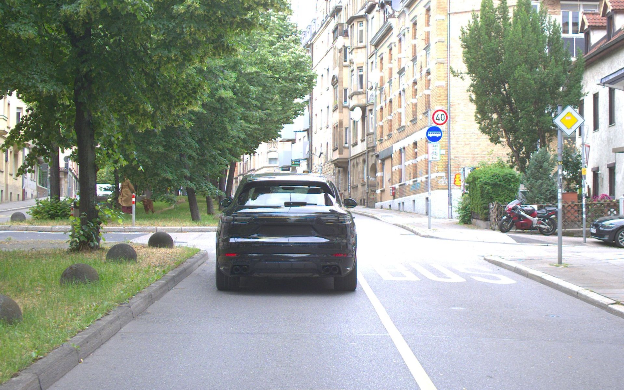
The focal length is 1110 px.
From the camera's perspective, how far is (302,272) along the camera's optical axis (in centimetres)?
1439

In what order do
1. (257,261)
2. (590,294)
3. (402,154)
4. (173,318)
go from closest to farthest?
(173,318)
(257,261)
(590,294)
(402,154)

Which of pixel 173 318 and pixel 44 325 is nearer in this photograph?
pixel 44 325

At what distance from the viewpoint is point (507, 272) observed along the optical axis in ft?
68.6

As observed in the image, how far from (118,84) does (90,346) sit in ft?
32.5

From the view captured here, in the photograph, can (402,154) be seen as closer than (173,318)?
No

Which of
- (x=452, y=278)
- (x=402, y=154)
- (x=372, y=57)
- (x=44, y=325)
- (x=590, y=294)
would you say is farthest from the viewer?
(x=372, y=57)

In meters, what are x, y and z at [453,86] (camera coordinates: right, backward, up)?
(6.85, -53.21, 4.95)

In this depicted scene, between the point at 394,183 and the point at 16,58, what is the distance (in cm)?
5422

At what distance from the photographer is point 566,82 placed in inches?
1608

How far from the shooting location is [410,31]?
64.0 m

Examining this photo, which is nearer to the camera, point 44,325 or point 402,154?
point 44,325

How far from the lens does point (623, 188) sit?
43.5m

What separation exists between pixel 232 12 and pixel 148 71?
233cm

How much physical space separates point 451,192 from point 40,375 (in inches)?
1803

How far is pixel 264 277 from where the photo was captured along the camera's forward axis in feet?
47.9

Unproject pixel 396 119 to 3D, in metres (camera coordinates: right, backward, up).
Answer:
(5.39, -68.89, 4.41)

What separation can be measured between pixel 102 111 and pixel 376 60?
192 feet

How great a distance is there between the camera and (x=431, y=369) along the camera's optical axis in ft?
30.2

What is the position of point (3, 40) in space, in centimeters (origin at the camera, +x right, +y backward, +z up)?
(-509, -1848, 248)

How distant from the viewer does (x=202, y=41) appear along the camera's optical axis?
17431mm

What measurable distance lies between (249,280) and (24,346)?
6157 mm

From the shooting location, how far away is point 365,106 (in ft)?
255
